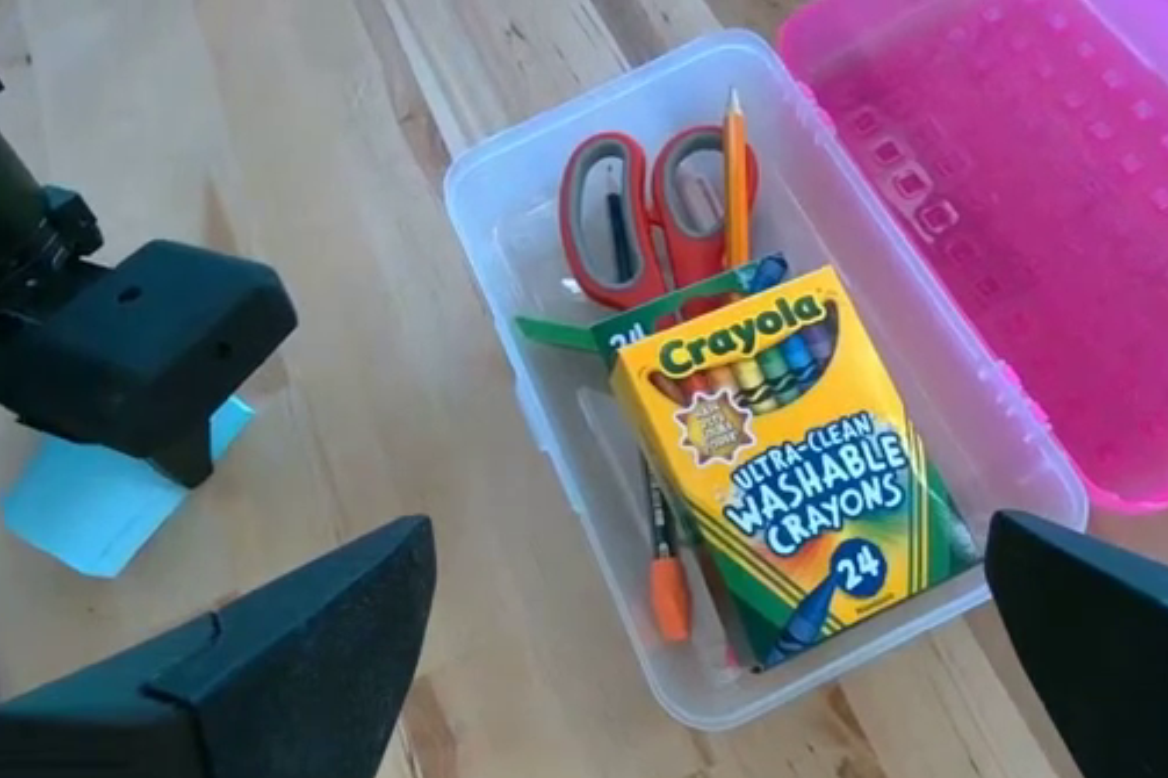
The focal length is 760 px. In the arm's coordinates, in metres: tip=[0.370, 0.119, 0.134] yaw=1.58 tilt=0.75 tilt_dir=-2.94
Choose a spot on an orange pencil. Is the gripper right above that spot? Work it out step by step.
Orange pencil: pixel (734, 168)
Going straight down, the gripper lands at: (752, 622)
Error right in the image ≈ 0.000 m
Error up in the image ≈ 0.159 m
Image right, in the arm's axes = (cos(yaw), sin(yaw)) = (cos(1.58), sin(1.58)) = (-0.009, 1.000)
Image up, in the arm's axes = (-sin(yaw), cos(yaw)) = (-1.000, -0.009)
Move = error right * image right + error up * image up = 0.000 * (-0.009, 1.000) + 0.159 * (-1.000, -0.009) = (-0.159, -0.001) m
Goal = tip + move = (0.370, 0.119) + (-0.159, -0.001) = (0.211, 0.118) m
Length of the move = sqrt((-0.159)^2 + (-0.001)^2) = 0.159 m
Lined up (within 0.02 m)? 0.159 >= 0.02, so no
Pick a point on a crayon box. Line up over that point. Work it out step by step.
Crayon box: pixel (788, 470)
Going straight down, the gripper lands at: (752, 622)
Error right in the image ≈ 0.011 m
Error up in the image ≈ 0.040 m
Image right, in the arm's axes = (cos(yaw), sin(yaw)) = (cos(1.58), sin(1.58)) = (-0.009, 1.000)
Image up, in the arm's axes = (-sin(yaw), cos(yaw)) = (-1.000, -0.009)
Move = error right * image right + error up * image up = 0.011 * (-0.009, 1.000) + 0.040 * (-1.000, -0.009) = (-0.040, 0.011) m
Goal = tip + move = (0.370, 0.119) + (-0.040, 0.011) = (0.330, 0.130) m
Length of the move = sqrt((-0.040)^2 + 0.011^2) = 0.041 m
Lined up already (within 0.02 m)? 0.041 >= 0.02, so no
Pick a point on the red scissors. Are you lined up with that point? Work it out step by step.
Red scissors: pixel (646, 214)
Going straight down, the gripper lands at: (752, 622)
Error right in the image ≈ -0.033 m
Error up in the image ≈ 0.148 m
Image right, in the arm's axes = (cos(yaw), sin(yaw)) = (cos(1.58), sin(1.58)) = (-0.009, 1.000)
Image up, in the arm's axes = (-sin(yaw), cos(yaw)) = (-1.000, -0.009)
Move = error right * image right + error up * image up = -0.033 * (-0.009, 1.000) + 0.148 * (-1.000, -0.009) = (-0.148, -0.034) m
Goal = tip + move = (0.370, 0.119) + (-0.148, -0.034) = (0.222, 0.085) m
Length of the move = sqrt((-0.148)^2 + (-0.034)^2) = 0.152 m
Lined up (within 0.02 m)? 0.152 >= 0.02, so no
